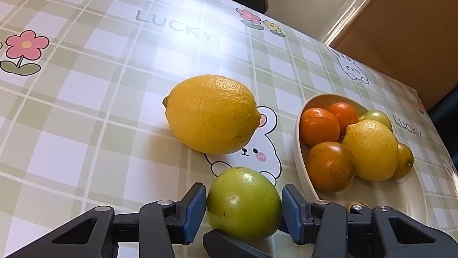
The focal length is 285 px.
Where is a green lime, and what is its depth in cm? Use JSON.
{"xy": [244, 202], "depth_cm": 13.2}
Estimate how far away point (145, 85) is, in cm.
21.5
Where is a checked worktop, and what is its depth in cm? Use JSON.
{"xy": [59, 113], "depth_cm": 16.2}
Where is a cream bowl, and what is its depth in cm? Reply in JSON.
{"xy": [301, 166], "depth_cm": 20.8}
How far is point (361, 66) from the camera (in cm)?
49.0
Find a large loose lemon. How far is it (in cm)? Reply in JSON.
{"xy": [212, 113], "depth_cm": 17.0}
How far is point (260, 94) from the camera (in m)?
0.279
